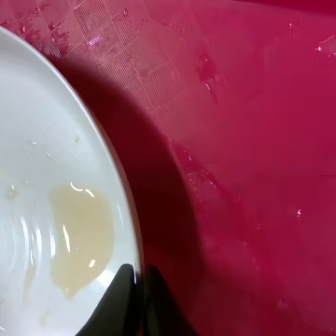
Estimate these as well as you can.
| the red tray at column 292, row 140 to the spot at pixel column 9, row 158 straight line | 11 cm |
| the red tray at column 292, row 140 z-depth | 9 cm |
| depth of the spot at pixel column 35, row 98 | 11 cm |
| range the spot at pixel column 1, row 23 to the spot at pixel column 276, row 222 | 13 cm |
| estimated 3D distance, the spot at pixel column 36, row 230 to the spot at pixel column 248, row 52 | 10 cm |
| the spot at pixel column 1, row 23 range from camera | 12 cm |
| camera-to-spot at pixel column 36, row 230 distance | 12 cm |
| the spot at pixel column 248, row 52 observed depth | 9 cm |
